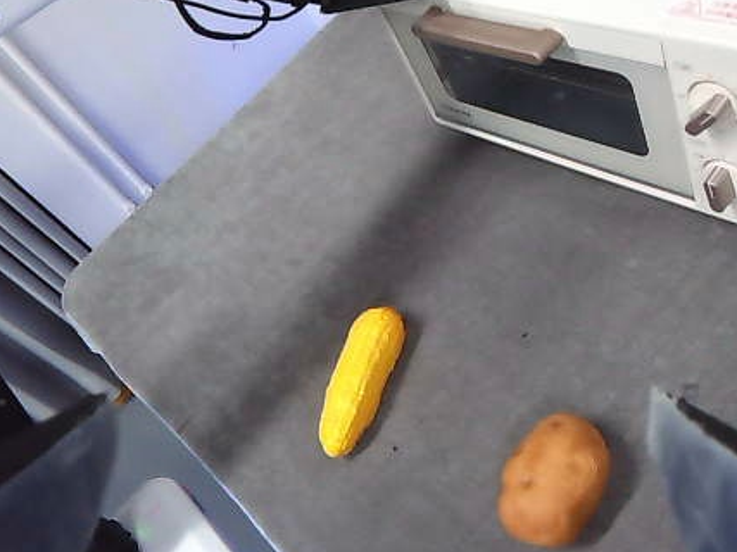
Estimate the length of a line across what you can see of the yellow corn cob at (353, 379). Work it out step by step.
Real size ≈ 4.3 cm
Endpoints: (333, 371), (381, 390)
Size in the image = √((381 − 333)² + (390 − 371)²) = 52 px
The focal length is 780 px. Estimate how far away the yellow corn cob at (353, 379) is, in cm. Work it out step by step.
Depth = focal length × real size ÷ size in the image = 780 × 4.3 ÷ 52 = 64.5 cm
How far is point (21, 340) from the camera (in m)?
1.627
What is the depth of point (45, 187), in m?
1.522
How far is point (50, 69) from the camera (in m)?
1.436
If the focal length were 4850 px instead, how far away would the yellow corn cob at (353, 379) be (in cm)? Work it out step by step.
Depth = focal length × real size ÷ size in the image = 4850 × 4.3 ÷ 52 = 401.1 cm
